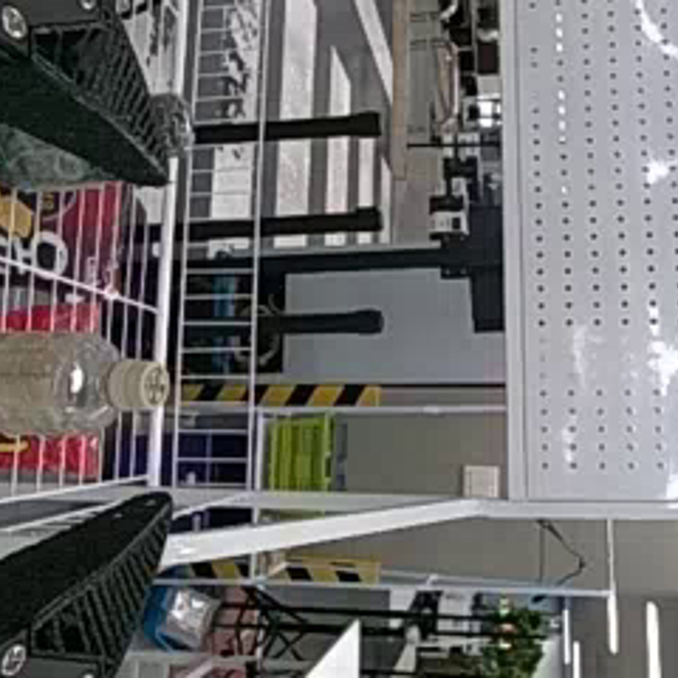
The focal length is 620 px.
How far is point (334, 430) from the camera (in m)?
2.051
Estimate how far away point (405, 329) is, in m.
2.310
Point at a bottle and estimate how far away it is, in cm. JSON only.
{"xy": [26, 385], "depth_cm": 35.0}
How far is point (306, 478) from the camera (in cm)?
190.9
